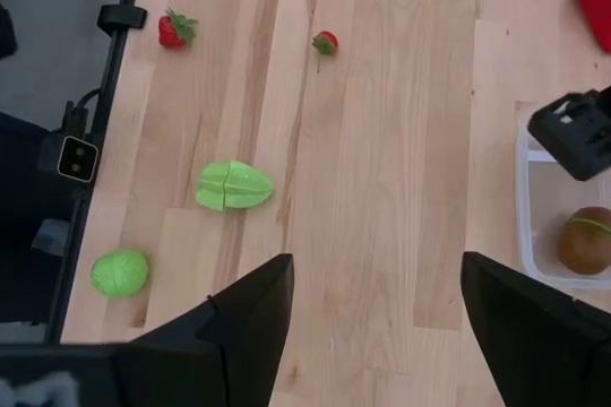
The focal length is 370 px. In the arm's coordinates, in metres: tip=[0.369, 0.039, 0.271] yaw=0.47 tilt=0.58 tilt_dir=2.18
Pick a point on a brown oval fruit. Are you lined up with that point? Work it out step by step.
Brown oval fruit: at (592, 241)
Spot straight below the gripper: (374, 279)
Gap right in the image ≈ 0.194 m
Gap up in the image ≈ 0.033 m
Image right, in the arm's axes = (cos(yaw), sin(yaw)) = (cos(0.47), sin(0.47)) = (0.892, 0.453)
Image up, in the arm's axes = (-sin(yaw), cos(yaw)) = (-0.453, 0.892)
Move = gap right × image right + gap up × image up = 0.194 × (0.892, 0.453) + 0.033 × (-0.453, 0.892) = (0.158, 0.117) m
Target = tip + move = (0.369, 0.039) + (0.158, 0.117) = (0.527, 0.156) m
Length of the move = √(0.158² + 0.117²) = 0.197 m
Lined up (within 0.02 m)? 0.197 ≥ 0.02, so no
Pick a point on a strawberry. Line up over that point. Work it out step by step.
Strawberry: at (177, 26)
Spot straight below the gripper: (374, 279)
Gap right in the image ≈ -0.219 m
Gap up in the image ≈ 0.284 m
Image right, in the arm's axes = (cos(yaw), sin(yaw)) = (cos(0.47), sin(0.47)) = (0.892, 0.453)
Image up, in the arm's axes = (-sin(yaw), cos(yaw)) = (-0.453, 0.892)
Move = gap right × image right + gap up × image up = -0.219 × (0.892, 0.453) + 0.284 × (-0.453, 0.892) = (-0.324, 0.154) m
Target = tip + move = (0.369, 0.039) + (-0.324, 0.154) = (0.045, 0.193) m
Length of the move = √((-0.324)² + 0.154²) = 0.359 m
Lined up already (within 0.02 m)? 0.359 ≥ 0.02, so no
